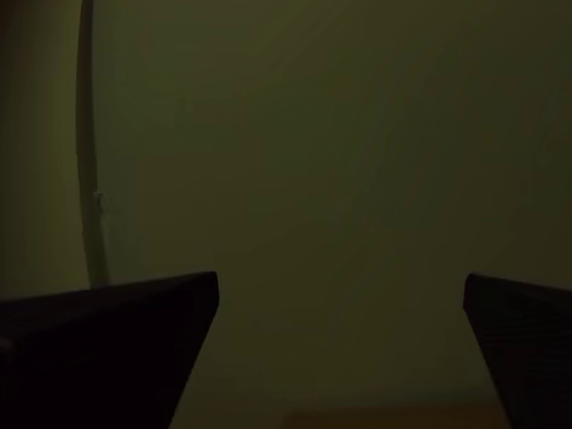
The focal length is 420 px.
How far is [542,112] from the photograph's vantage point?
50.8 centimetres

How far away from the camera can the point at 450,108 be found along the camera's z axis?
0.56m

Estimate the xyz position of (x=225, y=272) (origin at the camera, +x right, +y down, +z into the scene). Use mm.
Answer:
(-101, 96, 685)

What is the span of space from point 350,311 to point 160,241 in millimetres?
352

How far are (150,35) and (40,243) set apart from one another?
0.53m

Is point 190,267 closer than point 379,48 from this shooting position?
No

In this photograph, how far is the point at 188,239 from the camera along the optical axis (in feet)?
2.32

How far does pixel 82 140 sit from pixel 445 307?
747mm

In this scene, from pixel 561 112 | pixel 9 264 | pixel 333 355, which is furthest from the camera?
pixel 9 264

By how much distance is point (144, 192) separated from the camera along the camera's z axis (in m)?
0.74

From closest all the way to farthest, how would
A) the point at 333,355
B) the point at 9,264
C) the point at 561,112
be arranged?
the point at 561,112
the point at 333,355
the point at 9,264

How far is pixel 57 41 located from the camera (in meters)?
0.82

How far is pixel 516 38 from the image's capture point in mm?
510

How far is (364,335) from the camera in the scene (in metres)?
0.61

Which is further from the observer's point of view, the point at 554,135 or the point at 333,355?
the point at 333,355

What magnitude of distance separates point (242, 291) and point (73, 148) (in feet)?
1.55

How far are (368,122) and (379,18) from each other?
0.17 meters

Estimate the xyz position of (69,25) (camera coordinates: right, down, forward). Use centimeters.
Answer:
(-51.8, -41.7, 80.5)

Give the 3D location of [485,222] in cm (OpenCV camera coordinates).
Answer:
(28.2, 1.6, 54.9)

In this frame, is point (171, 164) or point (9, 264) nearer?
point (171, 164)

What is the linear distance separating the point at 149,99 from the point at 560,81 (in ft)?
2.28

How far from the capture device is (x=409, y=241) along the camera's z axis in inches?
23.11

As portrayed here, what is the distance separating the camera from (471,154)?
549mm
